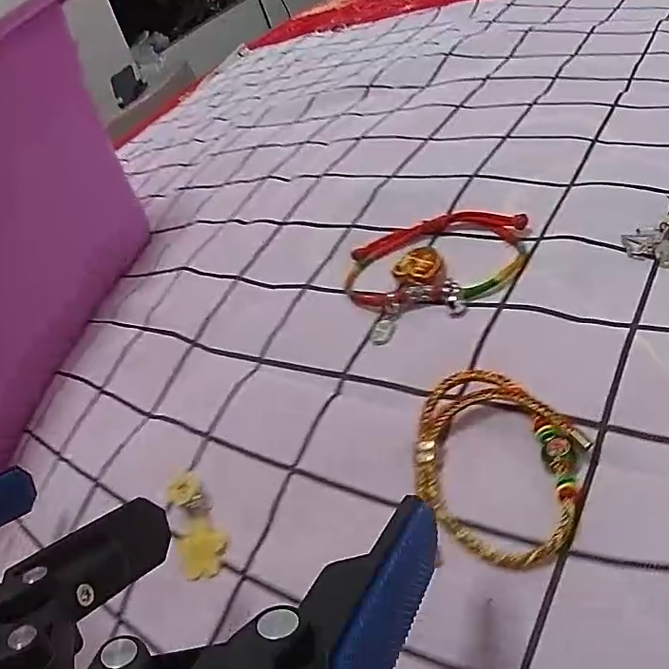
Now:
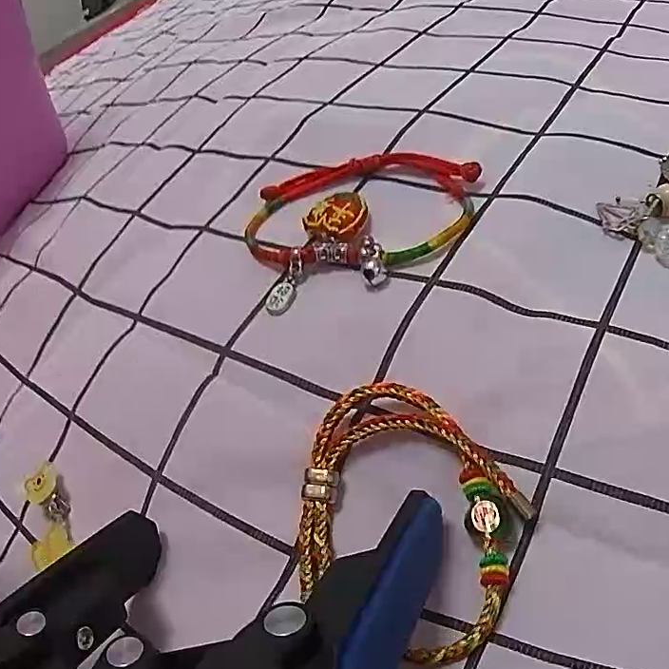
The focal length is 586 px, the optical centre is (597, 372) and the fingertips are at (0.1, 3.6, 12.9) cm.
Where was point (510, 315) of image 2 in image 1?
[565, 322]
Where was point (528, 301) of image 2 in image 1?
[577, 312]
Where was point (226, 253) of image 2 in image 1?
[330, 303]
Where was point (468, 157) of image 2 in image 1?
[516, 210]
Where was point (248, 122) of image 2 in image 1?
[324, 196]
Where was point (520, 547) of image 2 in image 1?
[588, 472]
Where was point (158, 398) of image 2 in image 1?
[288, 415]
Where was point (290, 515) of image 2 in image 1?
[404, 479]
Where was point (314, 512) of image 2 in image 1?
[425, 473]
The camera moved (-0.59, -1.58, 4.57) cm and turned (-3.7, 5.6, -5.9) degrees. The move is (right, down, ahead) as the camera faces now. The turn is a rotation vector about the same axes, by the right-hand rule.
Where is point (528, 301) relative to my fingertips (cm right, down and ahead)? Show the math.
In image 1: (577, 312)
Lens distortion: small
With the camera's turn undone = (577, 312) rotated by (3.7, -5.6, 5.9) degrees = (527, 268)
Shift in y = 268 - 301 = -33 px
Pixels from centre = 268 - 372 = -104 px
Depth = (focal length · move down - pixels from centre · move ahead) / shift = (586 · (-1.58) - (-104) · 4.57) / (-33) = (-925.88 - (-475.28)) / (-33) = -450.6 / (-33) = 13.7 cm
Right of the camera = (x - centre x) · depth / focal length = (528 - 597) · 13.7 / 586 = -1.6 cm
Down from the camera = (y - centre y) · depth / focal length = (301 - 372) · 13.7 / 586 = -1.7 cm
Offset = (right, down, depth) - fingertips = (-1.6, -1.7, 13.7) - (0.1, 3.6, 12.9) = (-1.7, -5.3, 0.8) cm
Is that point where the fingertips would close? no
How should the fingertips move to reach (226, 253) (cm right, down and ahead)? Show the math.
In image 1: (330, 303)
Lens distortion: too large to triangulate
Depth ≈ 15.4 cm
Right of the camera ≈ -11.6 cm
Down from the camera ≈ -3.7 cm
Offset = (right, down, depth) - fingertips = (-11.6, -3.7, 15.4) - (0.1, 3.6, 12.9) = (-11.7, -7.3, 2.5) cm
Is that point where the fingertips would close? no
